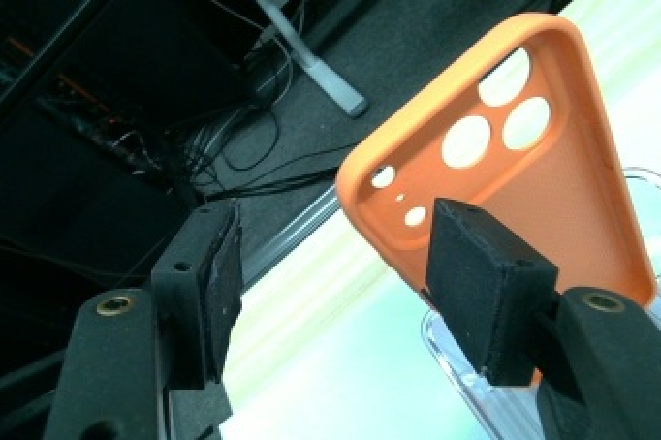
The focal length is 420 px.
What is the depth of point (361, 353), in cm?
25.3
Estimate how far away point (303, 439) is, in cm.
24.9
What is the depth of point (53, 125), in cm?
106.9
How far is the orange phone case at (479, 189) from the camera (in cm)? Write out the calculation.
Actual span ~ 8.3 cm
Endpoints: (355, 226), (616, 149)
Span in pixels = sqrt((616 - 355)**2 + (226 - 149)**2) = 272 px
Distance = focal length * actual span / span in pixels = 420 * 8.3 / 272 = 12.8 cm
